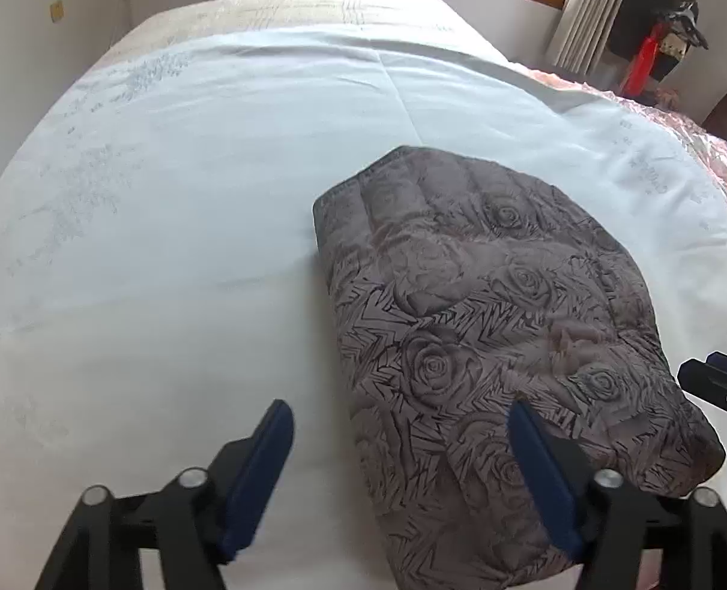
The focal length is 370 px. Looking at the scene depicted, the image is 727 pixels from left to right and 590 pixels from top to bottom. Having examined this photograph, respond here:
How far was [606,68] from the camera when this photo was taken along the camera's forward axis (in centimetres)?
193.2

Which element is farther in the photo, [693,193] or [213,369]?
[693,193]

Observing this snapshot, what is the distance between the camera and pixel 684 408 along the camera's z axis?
5.68 inches

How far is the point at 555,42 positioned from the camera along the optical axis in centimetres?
188.8

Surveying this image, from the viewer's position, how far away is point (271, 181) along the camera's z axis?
1.174ft

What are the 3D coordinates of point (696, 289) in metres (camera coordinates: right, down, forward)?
(0.397, -0.015, 0.311)

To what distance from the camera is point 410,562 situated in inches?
5.08

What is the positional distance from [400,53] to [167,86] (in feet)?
1.313

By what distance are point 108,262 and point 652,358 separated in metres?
0.448

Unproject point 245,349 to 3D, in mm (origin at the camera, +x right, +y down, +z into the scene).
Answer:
(-85, 38, 255)

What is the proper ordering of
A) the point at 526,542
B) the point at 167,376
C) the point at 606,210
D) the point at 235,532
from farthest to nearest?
the point at 606,210 → the point at 167,376 → the point at 526,542 → the point at 235,532

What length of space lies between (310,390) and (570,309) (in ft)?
0.573

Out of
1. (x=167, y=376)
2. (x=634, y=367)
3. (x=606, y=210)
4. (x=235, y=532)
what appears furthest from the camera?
(x=606, y=210)

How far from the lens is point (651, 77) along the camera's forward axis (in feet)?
5.819

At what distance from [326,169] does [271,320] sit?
0.598ft

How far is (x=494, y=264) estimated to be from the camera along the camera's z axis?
0.707 feet

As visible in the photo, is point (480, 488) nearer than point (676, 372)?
Yes

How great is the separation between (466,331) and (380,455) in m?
0.078

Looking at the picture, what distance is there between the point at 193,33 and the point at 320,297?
722mm

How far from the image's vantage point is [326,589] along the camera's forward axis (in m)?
0.168

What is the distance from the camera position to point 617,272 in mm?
227

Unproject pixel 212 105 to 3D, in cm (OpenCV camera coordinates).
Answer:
(-21.0, -26.2, 43.3)
